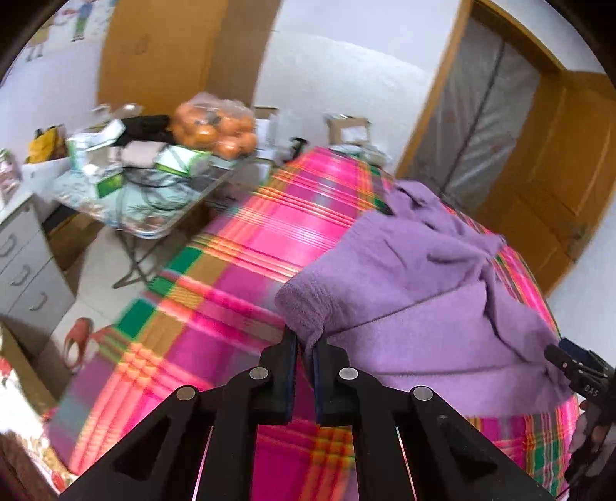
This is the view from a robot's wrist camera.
Question: Depth estimate for the spot at pixel column 140, row 430, please. A rough figure will do. Reply in plain English.
Answer: Estimated at 44 mm.

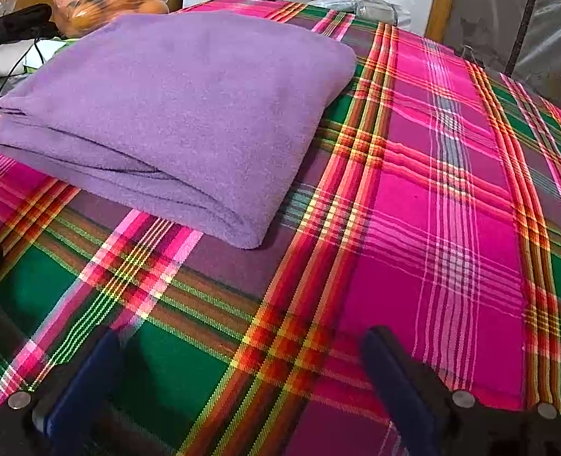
Question: Depth estimate for the spot at pixel column 142, row 119, please. A rough figure will do. Reply in plain English.
Answer: Estimated at 140 mm.

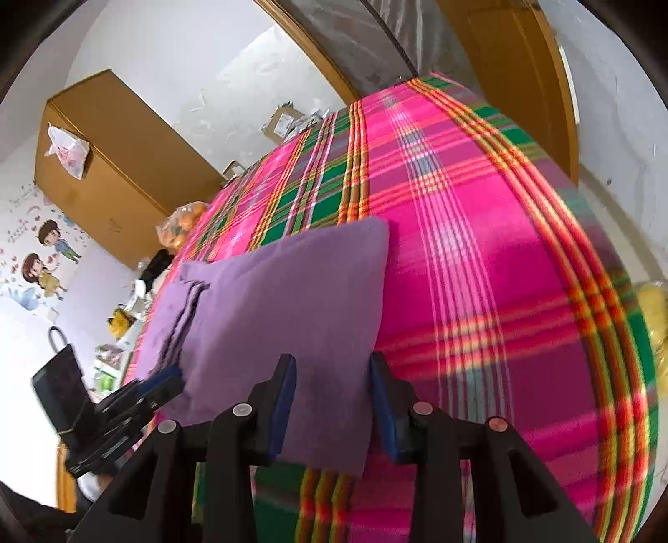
Question: Depth estimate for the spot at pixel column 408, row 427, please. A rough figure will do. Reply in plain English.
Answer: Estimated at 72 mm.

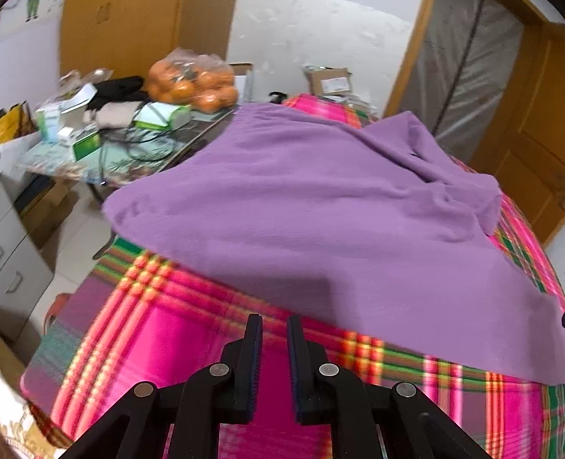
Question: Depth estimate for the spot at pixel column 425, row 224, please. A rough figure will do. Reply in plain English.
Answer: Estimated at 224 mm.

